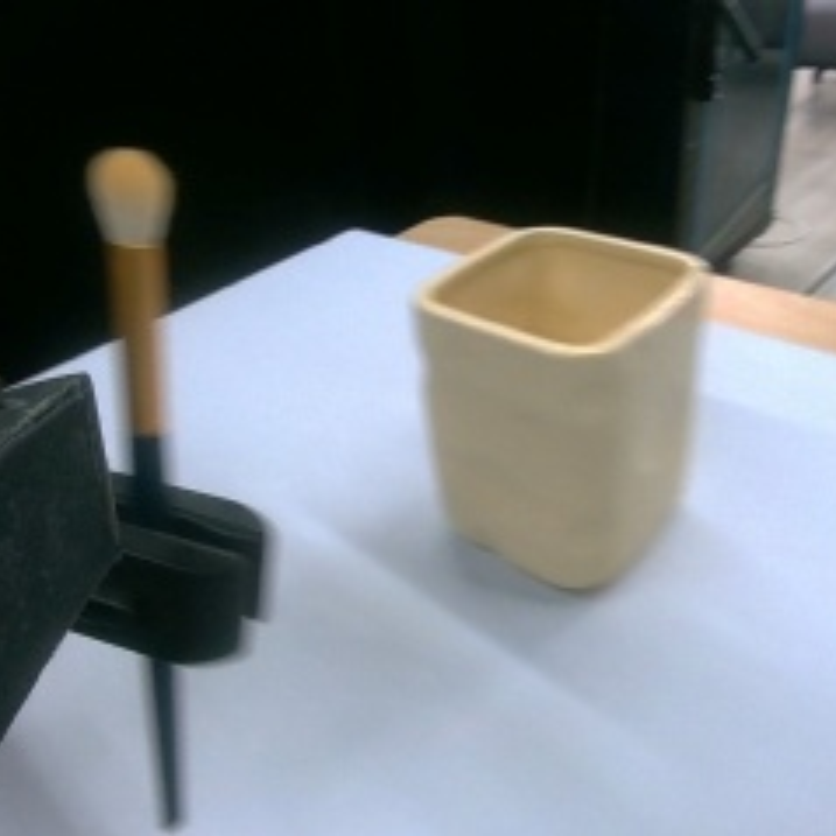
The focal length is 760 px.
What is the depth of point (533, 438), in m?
0.252
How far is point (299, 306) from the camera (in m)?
0.526
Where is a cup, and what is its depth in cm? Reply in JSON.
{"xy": [564, 404], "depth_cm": 23.5}
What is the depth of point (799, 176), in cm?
258.1
